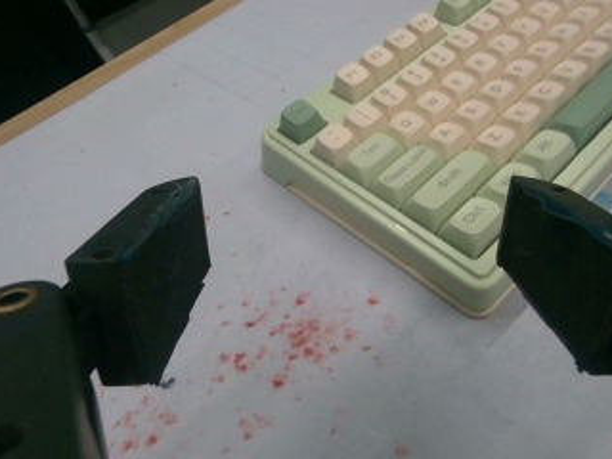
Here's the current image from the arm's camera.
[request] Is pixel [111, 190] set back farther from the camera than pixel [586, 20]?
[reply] Yes.
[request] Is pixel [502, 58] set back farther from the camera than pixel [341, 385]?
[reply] Yes.
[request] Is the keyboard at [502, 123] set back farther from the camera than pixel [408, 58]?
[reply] No.
